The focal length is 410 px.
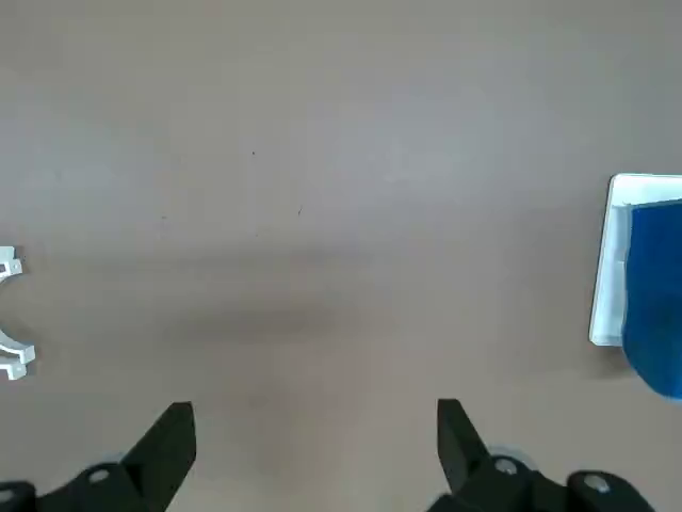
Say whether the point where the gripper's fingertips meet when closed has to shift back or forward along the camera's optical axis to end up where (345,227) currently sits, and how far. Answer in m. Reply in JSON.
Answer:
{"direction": "forward", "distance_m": 0.421}

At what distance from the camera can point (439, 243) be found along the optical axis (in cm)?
57.6

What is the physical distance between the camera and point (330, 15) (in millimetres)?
538

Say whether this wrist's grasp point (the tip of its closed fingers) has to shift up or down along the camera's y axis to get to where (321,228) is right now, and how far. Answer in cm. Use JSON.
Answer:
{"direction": "up", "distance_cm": 9.5}

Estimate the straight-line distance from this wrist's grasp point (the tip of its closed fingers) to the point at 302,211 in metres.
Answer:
0.438

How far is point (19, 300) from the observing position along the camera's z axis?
601 mm

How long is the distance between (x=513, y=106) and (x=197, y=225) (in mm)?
461

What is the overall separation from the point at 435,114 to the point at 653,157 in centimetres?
30.1

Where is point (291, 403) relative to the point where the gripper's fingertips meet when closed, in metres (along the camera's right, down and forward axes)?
(-0.068, 0.163, 0.459)

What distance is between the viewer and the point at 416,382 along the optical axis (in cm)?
60.6

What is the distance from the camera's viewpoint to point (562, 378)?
0.599 m

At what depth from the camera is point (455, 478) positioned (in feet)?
0.387

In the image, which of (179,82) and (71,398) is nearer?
(179,82)

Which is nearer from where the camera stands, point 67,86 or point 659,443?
point 67,86

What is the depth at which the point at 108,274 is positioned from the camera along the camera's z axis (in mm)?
594

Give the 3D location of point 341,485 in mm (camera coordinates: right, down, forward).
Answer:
(-1, 351, 632)

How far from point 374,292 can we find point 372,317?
0.036 m

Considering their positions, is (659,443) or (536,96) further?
(659,443)

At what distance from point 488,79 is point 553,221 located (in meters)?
0.212

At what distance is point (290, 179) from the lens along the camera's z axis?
1.867 ft

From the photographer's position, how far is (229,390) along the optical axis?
2.015 ft

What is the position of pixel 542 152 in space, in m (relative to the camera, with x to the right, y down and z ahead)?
(0.271, -0.143, 0.555)

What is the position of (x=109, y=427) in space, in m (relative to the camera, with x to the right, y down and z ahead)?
(-0.357, 0.259, 0.627)

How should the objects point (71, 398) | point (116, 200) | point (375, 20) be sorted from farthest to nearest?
1. point (71, 398)
2. point (116, 200)
3. point (375, 20)

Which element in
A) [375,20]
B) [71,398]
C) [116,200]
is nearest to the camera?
[375,20]

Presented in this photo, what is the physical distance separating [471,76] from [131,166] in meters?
0.479

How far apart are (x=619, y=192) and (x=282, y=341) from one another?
0.509 metres
